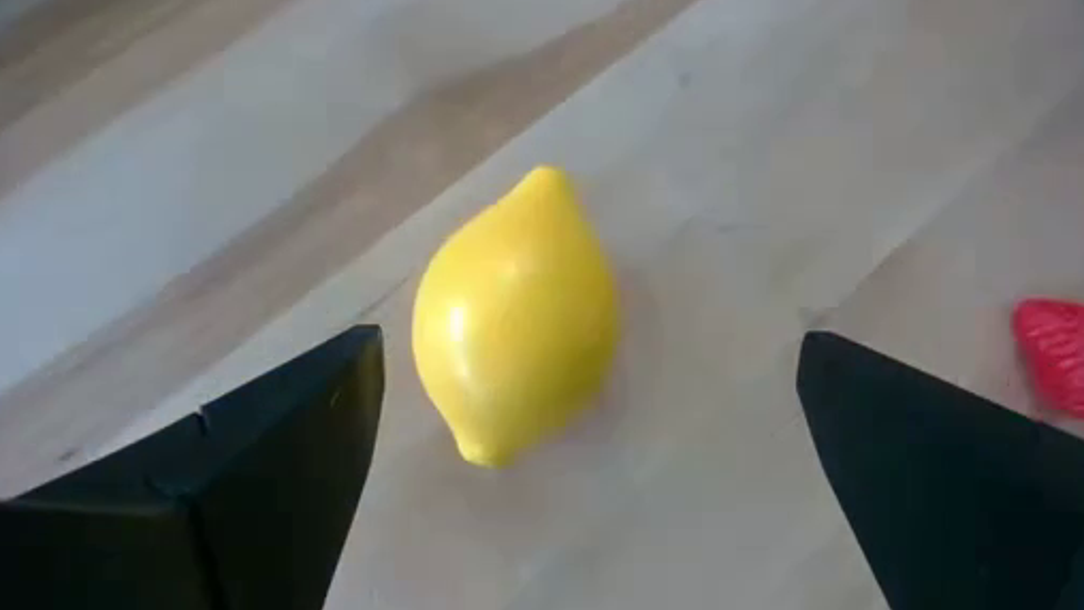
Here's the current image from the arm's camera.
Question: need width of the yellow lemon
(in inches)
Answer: around 1.8 in

